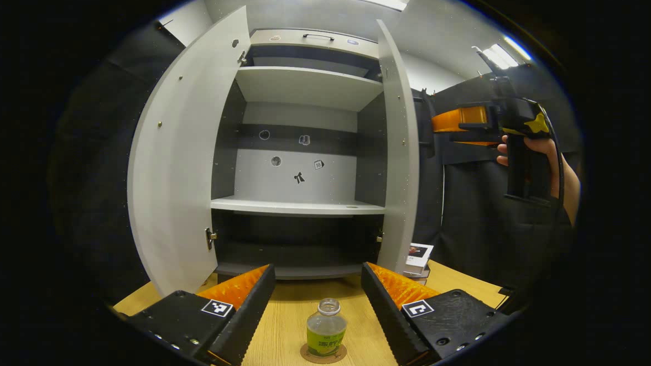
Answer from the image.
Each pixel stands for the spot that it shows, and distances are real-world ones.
**Question:** Distance of point <197, 129> relative to point <394, 234>?
**Answer:** 49.5 cm

**Question:** Distance of point <342, 69> relative to point <227, 261>?
**Answer:** 87.0 cm

**Question:** Distance of point <255, 231> relative to point <191, 193>?
**Answer:** 41.7 cm

**Question:** how far away is point <394, 234> from the camera in this shot
**Answer:** 39.1 cm

